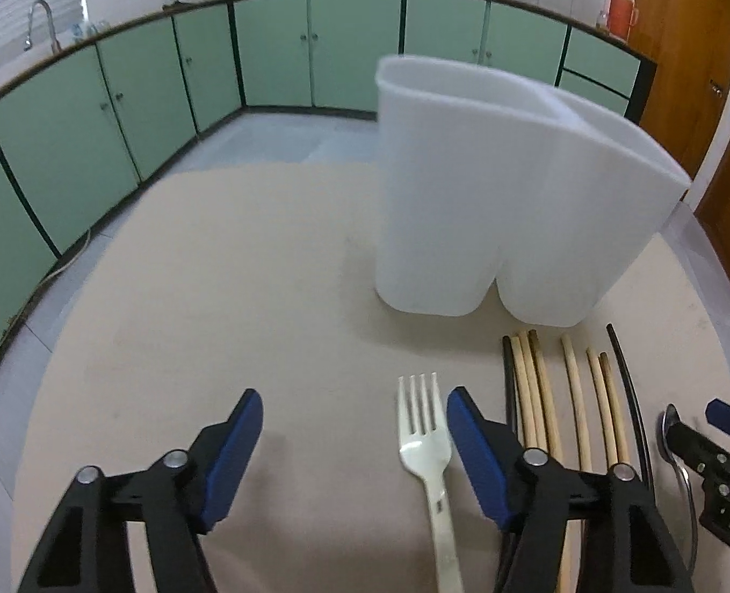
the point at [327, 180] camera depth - 272 millimeters
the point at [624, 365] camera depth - 165 millimeters
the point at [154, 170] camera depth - 1210 millimeters
